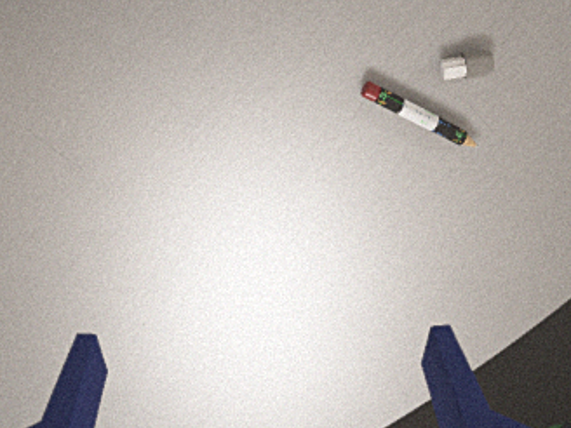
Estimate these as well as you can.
(1) Please report the distance between the lens and the marker seen at <416, 113>. Answer in metres.
Solution: Around 0.339 m.
(2) Please report the distance between the lens and the plug seen at <469, 65>. Answer in metres.
Solution: Around 0.320 m.
(3) Please report the distance between the lens and pixel <526, 289>. Answer in metres.
Solution: Around 0.446 m.
(4) Please report the distance between the lens and pixel <497, 23>. Answer in metres.
Solution: Around 0.316 m.
(5) Please report the distance between the lens and pixel <183, 376>. Answer in metres.
Solution: Around 0.493 m.
(6) Please report the distance between the lens and pixel <244, 218>. Answer in metres.
Solution: Around 0.393 m.
(7) distance from camera to pixel <566, 131> in metres?
Solution: Around 0.360 m.
